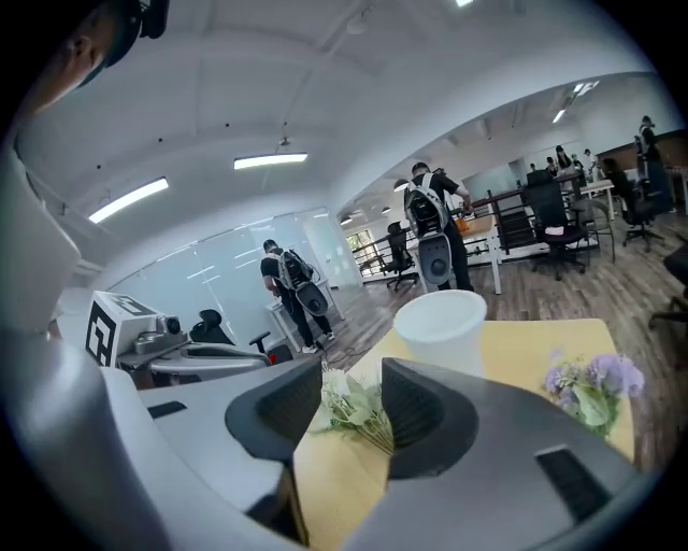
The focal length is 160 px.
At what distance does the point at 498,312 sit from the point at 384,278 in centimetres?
306.1

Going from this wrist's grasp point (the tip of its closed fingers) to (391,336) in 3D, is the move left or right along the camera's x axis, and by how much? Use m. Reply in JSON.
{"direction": "right", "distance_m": 0.161}

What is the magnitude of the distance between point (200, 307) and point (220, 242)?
1.326m

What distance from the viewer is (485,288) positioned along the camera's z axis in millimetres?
1745

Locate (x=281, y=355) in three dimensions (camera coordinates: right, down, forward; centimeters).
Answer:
(-67.1, 76.9, 148.6)

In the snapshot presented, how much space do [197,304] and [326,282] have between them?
2521 millimetres

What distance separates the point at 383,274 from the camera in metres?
4.330

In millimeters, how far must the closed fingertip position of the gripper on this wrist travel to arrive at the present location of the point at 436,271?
1601

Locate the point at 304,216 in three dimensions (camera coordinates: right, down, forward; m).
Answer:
(-1.106, -1.590, 3.954)

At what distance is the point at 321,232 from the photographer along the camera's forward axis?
4220 mm

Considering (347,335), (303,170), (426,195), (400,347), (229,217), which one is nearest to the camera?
(400,347)

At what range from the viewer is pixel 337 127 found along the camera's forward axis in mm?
2926

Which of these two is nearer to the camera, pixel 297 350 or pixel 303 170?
pixel 297 350

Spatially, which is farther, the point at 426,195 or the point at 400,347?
the point at 426,195

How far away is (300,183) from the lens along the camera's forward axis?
12.775 feet

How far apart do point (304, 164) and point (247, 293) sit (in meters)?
3.392

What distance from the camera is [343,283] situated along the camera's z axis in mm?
4546

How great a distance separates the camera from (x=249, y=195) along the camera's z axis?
3.138 m

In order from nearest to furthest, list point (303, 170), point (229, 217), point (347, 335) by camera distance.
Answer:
point (347, 335) → point (229, 217) → point (303, 170)

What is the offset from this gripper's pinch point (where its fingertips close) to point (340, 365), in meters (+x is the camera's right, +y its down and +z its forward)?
(-0.082, 0.937, 1.640)

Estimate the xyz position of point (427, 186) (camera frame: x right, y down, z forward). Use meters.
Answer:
(0.755, -0.880, 1.347)

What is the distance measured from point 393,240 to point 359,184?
1.771 metres

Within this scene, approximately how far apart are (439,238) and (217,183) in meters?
4.232

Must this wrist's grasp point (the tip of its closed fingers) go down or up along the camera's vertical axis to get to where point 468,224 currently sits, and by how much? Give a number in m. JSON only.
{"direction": "up", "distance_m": 0.809}

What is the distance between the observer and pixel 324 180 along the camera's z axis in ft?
13.955

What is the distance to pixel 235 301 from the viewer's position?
286.5 centimetres
